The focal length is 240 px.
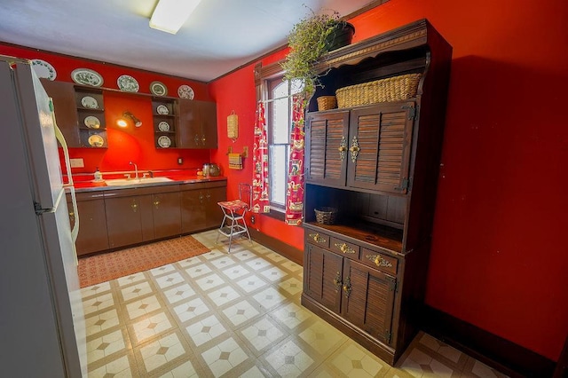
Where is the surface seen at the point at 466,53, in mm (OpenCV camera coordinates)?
(1215, -902, 1589)

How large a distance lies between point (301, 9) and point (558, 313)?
2.83 metres

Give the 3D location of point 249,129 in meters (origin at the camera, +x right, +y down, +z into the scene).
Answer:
(-0.51, -0.88, 3.57)

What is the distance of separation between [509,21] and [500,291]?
5.52 ft

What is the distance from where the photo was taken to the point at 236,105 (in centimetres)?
378

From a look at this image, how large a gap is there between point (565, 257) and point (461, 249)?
0.49 m

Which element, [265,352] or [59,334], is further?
[265,352]

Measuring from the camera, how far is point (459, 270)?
5.72 ft

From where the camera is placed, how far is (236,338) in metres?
1.83

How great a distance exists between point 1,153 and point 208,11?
200 centimetres

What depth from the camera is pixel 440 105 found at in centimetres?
162

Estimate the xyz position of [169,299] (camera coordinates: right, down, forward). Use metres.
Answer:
(-1.11, 1.07, 2.31)

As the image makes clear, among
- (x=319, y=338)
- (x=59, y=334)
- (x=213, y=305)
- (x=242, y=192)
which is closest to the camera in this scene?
(x=59, y=334)

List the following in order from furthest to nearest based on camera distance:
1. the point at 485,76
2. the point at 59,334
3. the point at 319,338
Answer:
the point at 319,338, the point at 485,76, the point at 59,334

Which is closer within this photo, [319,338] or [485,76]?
[485,76]

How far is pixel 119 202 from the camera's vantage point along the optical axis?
3.24 m

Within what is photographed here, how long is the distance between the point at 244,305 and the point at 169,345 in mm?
661

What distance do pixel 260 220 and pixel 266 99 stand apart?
1.73 metres

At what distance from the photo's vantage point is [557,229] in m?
1.36

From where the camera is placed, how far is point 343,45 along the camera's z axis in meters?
1.84

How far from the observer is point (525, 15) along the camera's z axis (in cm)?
137

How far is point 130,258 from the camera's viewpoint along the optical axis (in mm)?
3123
